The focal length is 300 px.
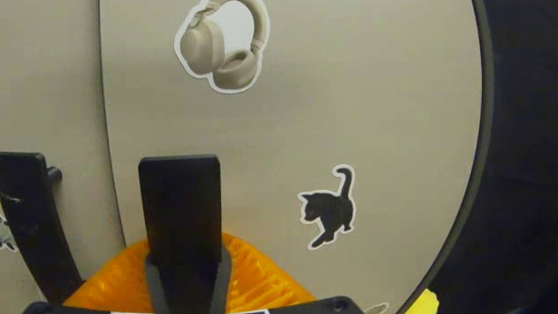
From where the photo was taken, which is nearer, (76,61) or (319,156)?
(76,61)

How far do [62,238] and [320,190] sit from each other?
0.447 ft

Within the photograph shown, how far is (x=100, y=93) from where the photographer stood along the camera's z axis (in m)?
0.115

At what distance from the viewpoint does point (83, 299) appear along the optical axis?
76 mm

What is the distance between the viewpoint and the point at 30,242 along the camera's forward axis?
0.098 meters

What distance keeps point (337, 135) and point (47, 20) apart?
0.168 metres

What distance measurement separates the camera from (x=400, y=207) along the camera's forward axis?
0.620 feet

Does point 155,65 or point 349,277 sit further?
point 349,277

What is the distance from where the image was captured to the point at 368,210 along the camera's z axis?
7.08 inches

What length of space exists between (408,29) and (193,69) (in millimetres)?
133

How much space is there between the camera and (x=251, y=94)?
13.5 centimetres

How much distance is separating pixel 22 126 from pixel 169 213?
9.7 centimetres

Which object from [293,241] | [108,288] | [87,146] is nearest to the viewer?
[108,288]

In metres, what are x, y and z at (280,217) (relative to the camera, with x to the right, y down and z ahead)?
(0.002, 0.038, 0.162)

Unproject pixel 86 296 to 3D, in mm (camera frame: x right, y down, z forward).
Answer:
(-62, 63, 78)

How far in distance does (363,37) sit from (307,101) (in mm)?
52

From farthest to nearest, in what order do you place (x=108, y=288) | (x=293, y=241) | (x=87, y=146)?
1. (x=293, y=241)
2. (x=87, y=146)
3. (x=108, y=288)

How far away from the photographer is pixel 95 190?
0.424 feet

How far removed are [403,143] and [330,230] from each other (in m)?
0.073

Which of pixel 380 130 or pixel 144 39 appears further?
pixel 380 130

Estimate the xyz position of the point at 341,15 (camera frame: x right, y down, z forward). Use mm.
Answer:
(38, -81, 137)

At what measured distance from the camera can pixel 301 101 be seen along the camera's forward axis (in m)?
0.144

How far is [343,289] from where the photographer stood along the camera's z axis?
8.07 inches
